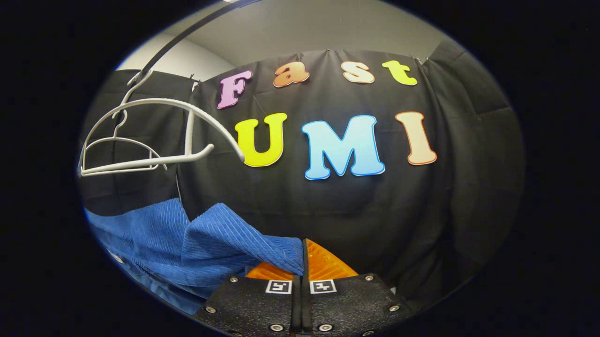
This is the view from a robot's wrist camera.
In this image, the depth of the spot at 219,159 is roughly 79.4 centimetres.
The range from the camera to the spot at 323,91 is 68.5 centimetres.
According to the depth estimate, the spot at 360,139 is 61.7 centimetres from the camera.
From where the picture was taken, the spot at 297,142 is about 70.5 centimetres away.
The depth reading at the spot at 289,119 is 72.7 centimetres.
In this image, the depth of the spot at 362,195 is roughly 59.9 centimetres.
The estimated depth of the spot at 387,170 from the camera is 57.9 centimetres.
